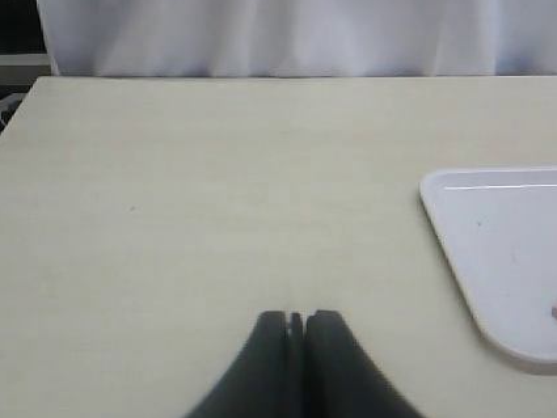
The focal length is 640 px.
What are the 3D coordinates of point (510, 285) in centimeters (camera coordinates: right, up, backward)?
(14.3, -4.7, -39.3)

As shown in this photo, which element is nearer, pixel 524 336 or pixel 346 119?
pixel 524 336

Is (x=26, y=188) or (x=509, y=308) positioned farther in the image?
(x=26, y=188)

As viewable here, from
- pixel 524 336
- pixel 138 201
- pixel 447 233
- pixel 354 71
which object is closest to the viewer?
pixel 524 336

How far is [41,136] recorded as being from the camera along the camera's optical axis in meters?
0.579

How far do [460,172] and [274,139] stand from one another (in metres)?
0.168

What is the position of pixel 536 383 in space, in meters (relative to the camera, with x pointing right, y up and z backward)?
(0.134, -0.090, -0.330)

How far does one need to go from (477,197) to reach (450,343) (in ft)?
0.512

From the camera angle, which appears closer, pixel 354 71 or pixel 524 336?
pixel 524 336

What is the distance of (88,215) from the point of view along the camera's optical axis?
479 millimetres

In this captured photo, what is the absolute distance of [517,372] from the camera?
1.104 feet

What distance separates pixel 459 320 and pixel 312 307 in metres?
0.088

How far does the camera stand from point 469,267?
40.7 centimetres

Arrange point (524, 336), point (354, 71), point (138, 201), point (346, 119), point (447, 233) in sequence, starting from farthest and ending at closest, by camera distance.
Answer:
1. point (354, 71)
2. point (346, 119)
3. point (138, 201)
4. point (447, 233)
5. point (524, 336)

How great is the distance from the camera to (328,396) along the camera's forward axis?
8.6 cm

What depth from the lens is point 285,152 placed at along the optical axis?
552 mm

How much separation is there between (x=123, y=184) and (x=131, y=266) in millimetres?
106

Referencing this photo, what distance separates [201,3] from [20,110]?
20.1 centimetres

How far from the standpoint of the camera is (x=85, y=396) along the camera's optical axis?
341 millimetres

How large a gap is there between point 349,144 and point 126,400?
1.005 ft

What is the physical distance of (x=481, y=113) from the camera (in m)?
0.607

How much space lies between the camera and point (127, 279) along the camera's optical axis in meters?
0.418

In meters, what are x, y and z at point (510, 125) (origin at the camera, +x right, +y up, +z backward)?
(0.213, 0.077, -0.585)
